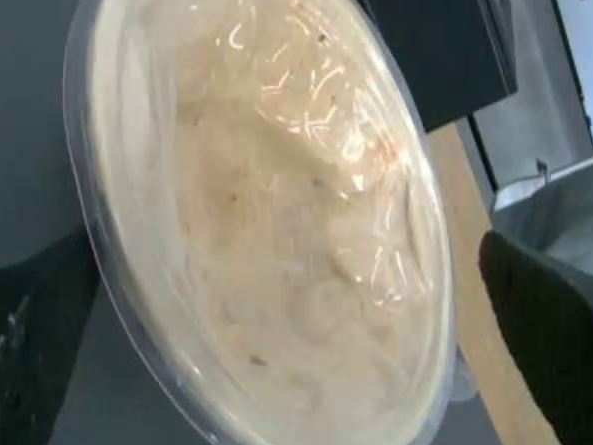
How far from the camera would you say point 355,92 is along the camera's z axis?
0.219 metres

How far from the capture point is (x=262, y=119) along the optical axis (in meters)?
0.195

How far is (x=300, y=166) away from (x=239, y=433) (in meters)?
0.111

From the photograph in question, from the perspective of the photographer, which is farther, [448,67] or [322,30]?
[448,67]

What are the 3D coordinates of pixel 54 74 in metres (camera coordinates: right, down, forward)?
(-0.087, -0.040, 0.170)

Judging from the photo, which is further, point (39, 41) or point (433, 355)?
point (433, 355)

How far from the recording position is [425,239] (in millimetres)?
245

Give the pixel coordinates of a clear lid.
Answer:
(265,205)

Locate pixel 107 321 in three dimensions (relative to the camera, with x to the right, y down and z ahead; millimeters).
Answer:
(-68, 27, 168)

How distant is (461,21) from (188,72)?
0.983 feet

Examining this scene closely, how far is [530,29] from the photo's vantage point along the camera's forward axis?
2.617 metres

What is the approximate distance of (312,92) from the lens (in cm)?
20.7

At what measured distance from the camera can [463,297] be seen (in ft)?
1.664

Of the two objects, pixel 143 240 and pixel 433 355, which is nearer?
pixel 143 240

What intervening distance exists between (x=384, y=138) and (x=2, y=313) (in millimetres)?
182

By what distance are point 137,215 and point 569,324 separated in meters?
0.092

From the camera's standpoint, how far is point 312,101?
20.8 cm

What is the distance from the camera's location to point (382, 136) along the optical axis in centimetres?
23.2
